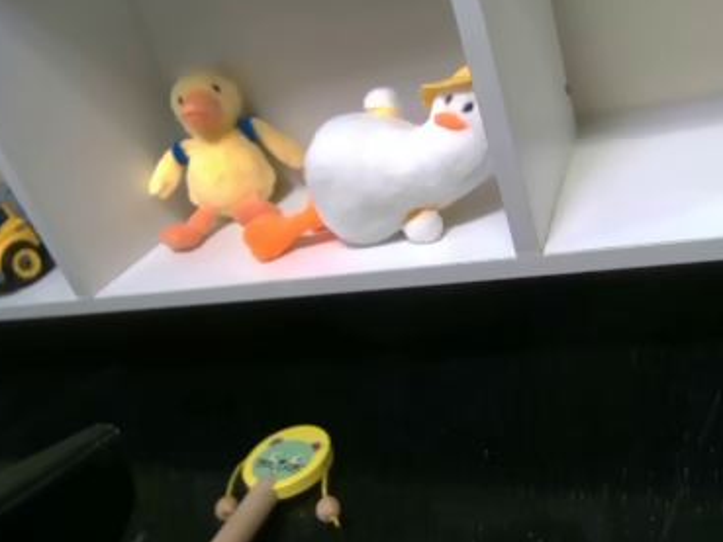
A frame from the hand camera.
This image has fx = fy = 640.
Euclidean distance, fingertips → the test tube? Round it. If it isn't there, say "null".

null

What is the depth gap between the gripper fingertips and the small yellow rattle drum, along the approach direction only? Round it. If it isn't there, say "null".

Approximately 6 inches.

